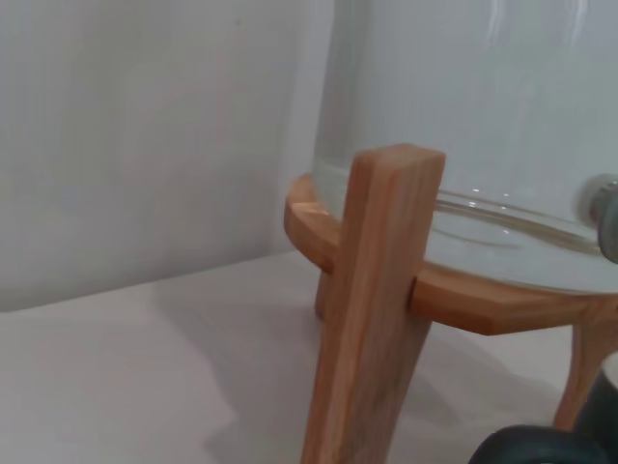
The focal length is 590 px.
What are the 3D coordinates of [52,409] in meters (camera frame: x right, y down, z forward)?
(-0.108, 0.076, 0.257)

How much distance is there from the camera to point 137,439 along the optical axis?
24.8 centimetres

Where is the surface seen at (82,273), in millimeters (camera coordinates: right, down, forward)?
(-132, 23, 354)

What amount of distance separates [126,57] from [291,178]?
16.1cm

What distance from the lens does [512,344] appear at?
14.88 inches

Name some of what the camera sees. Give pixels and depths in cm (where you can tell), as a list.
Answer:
- cup [531,447]
- faucet [606,213]: 19.1 cm

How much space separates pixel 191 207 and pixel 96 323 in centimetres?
10.3

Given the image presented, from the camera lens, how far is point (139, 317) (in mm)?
336

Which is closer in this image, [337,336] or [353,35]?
[337,336]

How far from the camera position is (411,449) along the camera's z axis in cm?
26.9

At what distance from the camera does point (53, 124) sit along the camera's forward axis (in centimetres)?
30.7

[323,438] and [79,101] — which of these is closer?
[323,438]

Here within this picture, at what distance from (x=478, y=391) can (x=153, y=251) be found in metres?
0.216

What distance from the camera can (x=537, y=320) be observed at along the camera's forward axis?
190mm

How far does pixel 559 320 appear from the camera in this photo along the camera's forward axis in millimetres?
195

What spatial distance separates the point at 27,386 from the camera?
269mm

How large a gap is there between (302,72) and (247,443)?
0.258 m

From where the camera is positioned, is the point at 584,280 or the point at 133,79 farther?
the point at 133,79
